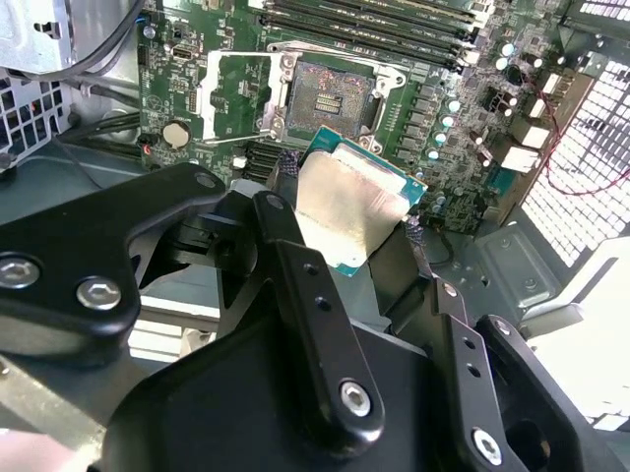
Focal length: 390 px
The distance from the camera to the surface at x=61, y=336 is 2.3 inches.
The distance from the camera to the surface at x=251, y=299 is 3.7 inches.
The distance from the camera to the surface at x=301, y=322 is 2.9 inches.
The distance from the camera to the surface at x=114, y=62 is 10.2 inches.
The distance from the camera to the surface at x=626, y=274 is 8.5 inches.
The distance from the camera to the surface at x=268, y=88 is 11.5 inches.
